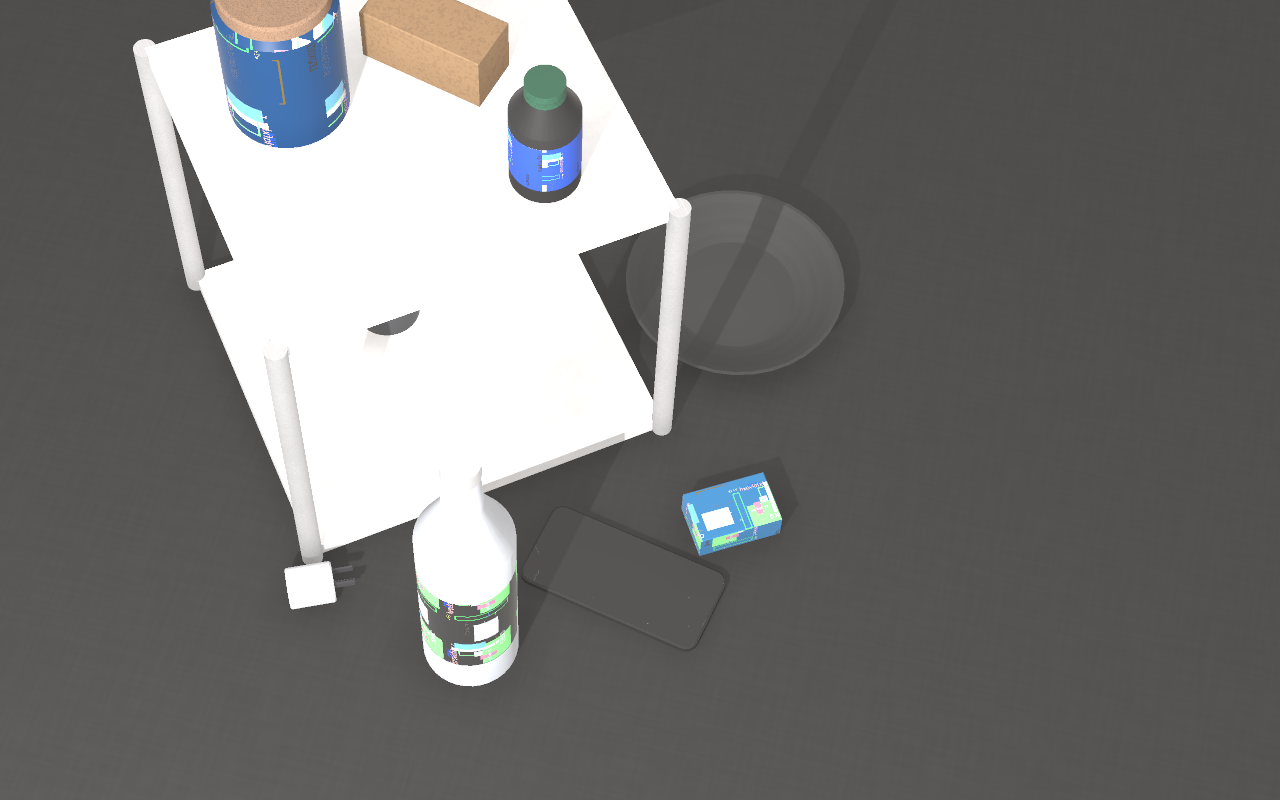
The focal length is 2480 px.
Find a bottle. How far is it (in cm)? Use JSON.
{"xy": [544, 136], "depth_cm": 173.4}
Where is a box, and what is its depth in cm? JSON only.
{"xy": [438, 44], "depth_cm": 180.6}
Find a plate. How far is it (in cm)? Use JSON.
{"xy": [743, 283], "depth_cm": 215.4}
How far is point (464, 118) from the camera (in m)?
1.837
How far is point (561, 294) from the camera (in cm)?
213.1
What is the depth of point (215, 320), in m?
2.106
